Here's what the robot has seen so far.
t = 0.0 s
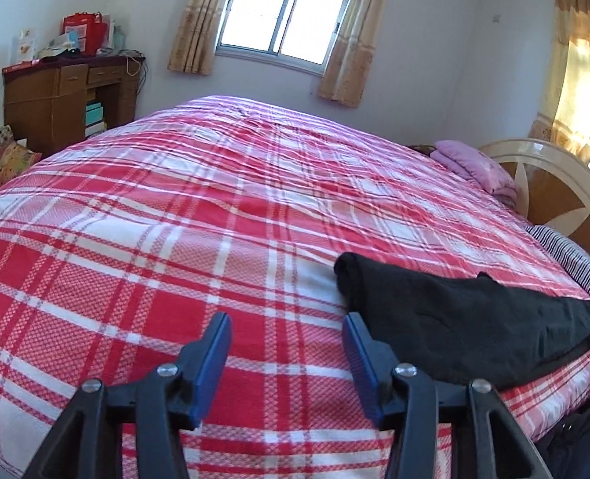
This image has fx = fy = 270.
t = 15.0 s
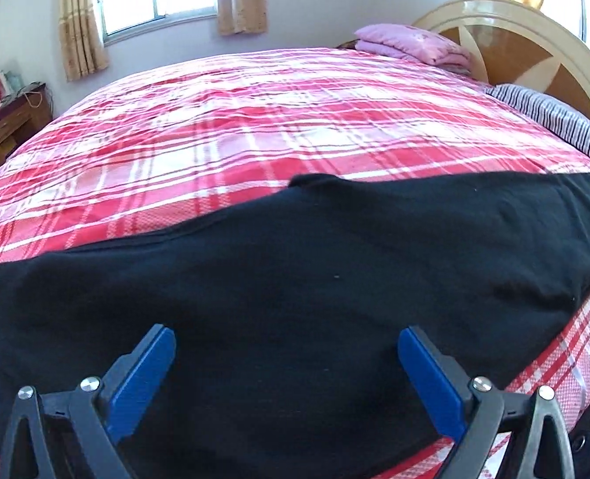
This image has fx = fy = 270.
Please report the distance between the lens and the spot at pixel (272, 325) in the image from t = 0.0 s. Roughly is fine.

about 16 cm

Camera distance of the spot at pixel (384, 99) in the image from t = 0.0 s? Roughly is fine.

about 208 cm

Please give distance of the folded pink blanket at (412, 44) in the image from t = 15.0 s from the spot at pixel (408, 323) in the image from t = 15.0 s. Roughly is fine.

about 135 cm

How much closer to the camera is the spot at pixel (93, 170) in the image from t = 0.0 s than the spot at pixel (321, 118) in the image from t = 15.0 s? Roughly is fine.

9 cm

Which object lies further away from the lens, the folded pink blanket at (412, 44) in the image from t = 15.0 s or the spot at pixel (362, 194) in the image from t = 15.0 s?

the folded pink blanket at (412, 44) in the image from t = 15.0 s

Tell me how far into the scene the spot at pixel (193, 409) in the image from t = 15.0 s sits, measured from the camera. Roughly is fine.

about 9 cm

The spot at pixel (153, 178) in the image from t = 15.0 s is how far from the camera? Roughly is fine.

about 22 cm

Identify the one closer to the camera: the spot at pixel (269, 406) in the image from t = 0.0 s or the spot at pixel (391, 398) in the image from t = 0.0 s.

the spot at pixel (391, 398) in the image from t = 0.0 s

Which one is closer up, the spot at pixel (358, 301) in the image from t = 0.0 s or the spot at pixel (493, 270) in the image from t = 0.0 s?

the spot at pixel (358, 301) in the image from t = 0.0 s

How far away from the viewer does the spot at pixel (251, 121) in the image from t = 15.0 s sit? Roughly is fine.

about 30 cm

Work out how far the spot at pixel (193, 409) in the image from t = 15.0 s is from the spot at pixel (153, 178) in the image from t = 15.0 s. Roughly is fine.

about 20 cm

